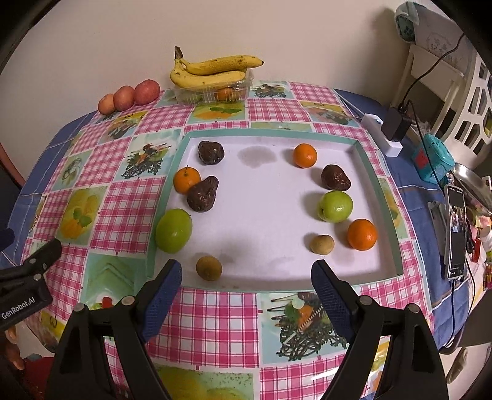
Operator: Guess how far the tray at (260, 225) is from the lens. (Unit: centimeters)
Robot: Close to 22.2 cm.
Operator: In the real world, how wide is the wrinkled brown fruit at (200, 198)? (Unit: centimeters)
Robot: Something like 3.3 cm.
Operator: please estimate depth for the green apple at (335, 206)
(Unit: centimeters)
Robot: Close to 19.7 cm.
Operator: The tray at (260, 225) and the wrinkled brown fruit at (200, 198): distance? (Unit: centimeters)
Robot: ~7.7 cm
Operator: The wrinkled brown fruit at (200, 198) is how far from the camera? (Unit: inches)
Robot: Roughly 8.3 in from the viewpoint.
